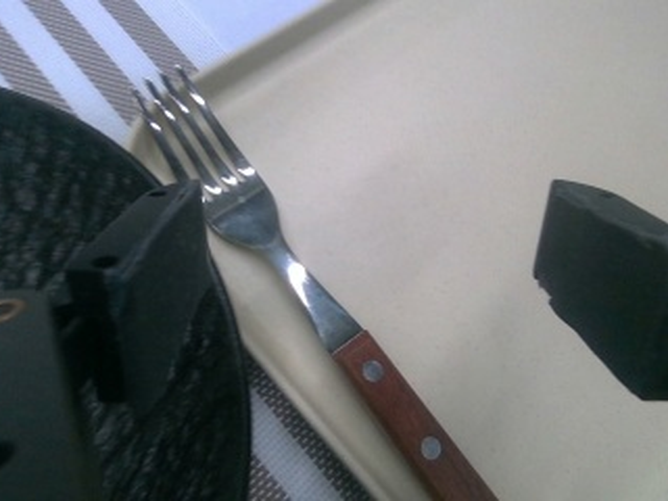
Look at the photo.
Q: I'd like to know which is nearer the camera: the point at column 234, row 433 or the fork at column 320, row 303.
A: The point at column 234, row 433 is nearer.
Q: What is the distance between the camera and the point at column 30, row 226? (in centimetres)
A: Somewhere near 13.4 centimetres.
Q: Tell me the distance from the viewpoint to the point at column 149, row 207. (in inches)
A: The camera is 3.5 inches from the point at column 149, row 207.
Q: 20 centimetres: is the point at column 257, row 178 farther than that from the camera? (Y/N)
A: N
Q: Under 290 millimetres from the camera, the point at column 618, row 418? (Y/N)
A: Y
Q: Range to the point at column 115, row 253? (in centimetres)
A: It's roughly 7.4 centimetres from the lens.
